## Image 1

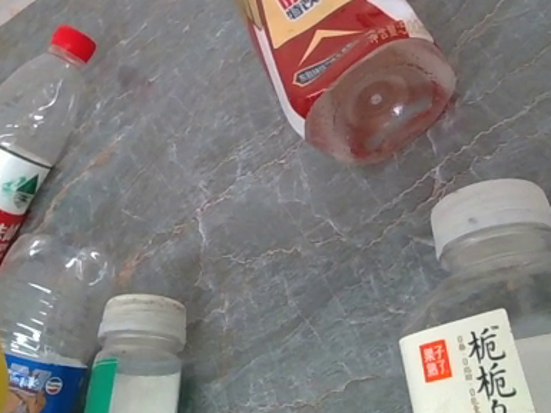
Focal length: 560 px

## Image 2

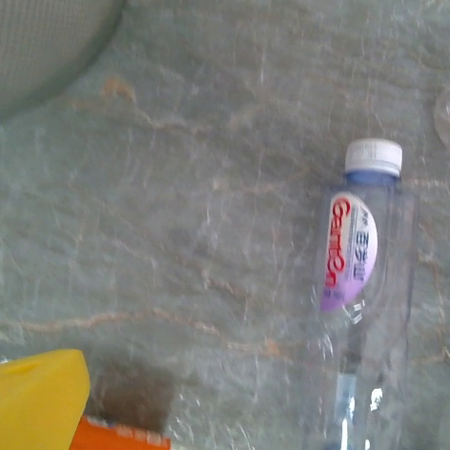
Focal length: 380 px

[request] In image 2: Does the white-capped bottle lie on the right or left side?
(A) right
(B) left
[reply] (A) right
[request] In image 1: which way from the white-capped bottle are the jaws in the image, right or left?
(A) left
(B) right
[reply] (A) left
